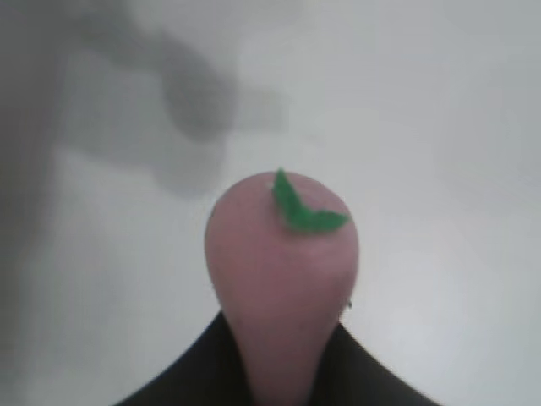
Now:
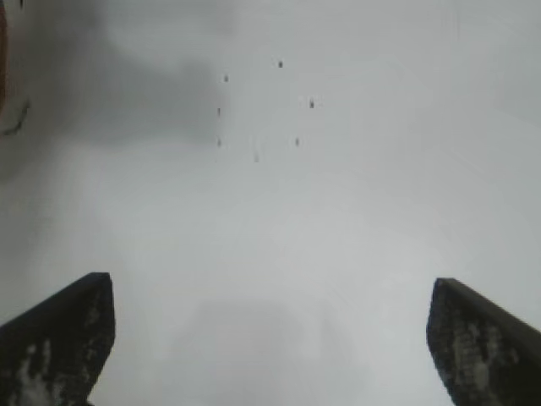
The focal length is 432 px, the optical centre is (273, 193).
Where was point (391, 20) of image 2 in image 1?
[449, 219]
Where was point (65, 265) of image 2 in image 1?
out of view
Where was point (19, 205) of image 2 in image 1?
out of view
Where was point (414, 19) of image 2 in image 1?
[479, 220]
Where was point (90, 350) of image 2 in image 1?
on the gripper
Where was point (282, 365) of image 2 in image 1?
out of view
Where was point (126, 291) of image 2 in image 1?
out of view
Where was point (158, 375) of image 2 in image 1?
out of view
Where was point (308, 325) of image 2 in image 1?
out of view
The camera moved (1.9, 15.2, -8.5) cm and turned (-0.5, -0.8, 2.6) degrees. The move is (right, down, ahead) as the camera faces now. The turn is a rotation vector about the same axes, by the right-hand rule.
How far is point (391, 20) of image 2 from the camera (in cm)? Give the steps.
In image 1: (449, 219)
Lens distortion: small
Without the rotation = (449, 219) rotated by (0.5, 0.8, -2.6) degrees = (457, 207)
Disparity in y = 207 − 20 = 187 px
Pixels from centre = 207 − 193 = 14 px
Depth = (focal length × move down − pixels from centre × move ahead) ÷ disparity = (432 × 15.2 − 14 × (-8.5)) ÷ 187 = (6566.4 − (-119)) ÷ 187 = 6685.4 ÷ 187 = 35.8 cm
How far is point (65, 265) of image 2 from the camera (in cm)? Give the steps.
In image 1: out of view, so can't triangulate
Depth ≈ 37.5 cm
